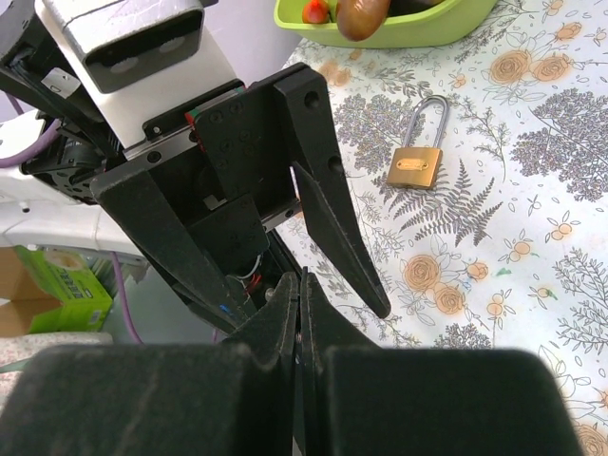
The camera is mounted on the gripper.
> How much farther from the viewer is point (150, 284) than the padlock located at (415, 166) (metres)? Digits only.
0.367
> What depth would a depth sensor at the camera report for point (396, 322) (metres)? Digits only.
0.397
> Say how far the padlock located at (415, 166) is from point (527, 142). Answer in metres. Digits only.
0.110
